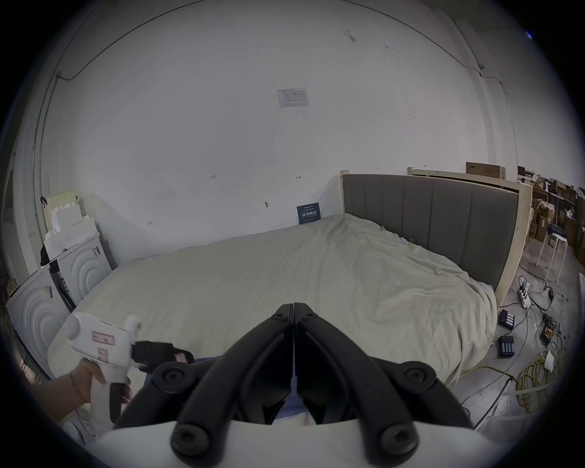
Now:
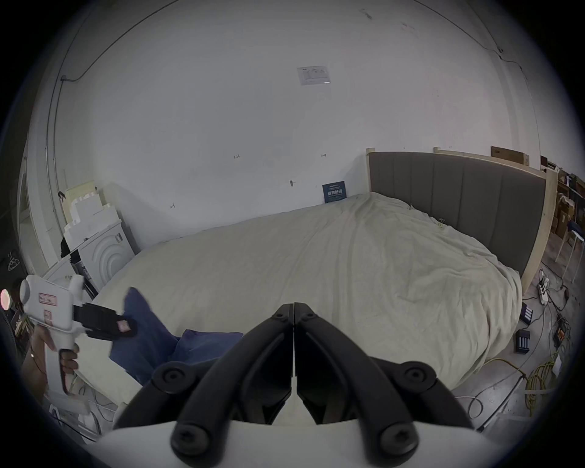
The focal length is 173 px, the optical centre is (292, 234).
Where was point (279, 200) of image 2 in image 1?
[254, 221]
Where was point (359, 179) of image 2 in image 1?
[333, 201]
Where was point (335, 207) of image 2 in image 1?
[308, 229]
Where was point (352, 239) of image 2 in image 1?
[322, 261]
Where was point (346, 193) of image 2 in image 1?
[320, 214]
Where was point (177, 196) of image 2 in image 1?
[154, 213]
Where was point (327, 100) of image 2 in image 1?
[304, 123]
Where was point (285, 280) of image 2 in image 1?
[256, 303]
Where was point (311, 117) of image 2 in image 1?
[288, 139]
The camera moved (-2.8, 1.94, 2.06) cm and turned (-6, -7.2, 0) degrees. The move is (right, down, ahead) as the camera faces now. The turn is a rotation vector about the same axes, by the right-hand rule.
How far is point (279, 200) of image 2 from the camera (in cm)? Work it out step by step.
Match in image 1: (254, 221)
Lens distortion: small
Without the rotation = (254, 221) rotated by (6, 7.2, 0) degrees = (276, 203)
Shift in x = 276 - 279 = -3 px, too small to triangulate
Depth ≈ 126.8 cm
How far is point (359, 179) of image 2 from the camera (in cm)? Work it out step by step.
Match in image 1: (333, 201)
Lens distortion: small
Without the rotation = (333, 201) rotated by (6, 7.2, 0) degrees = (358, 180)
Shift in x = 358 - 359 = -1 px, too small to triangulate
Depth ≈ 124.8 cm
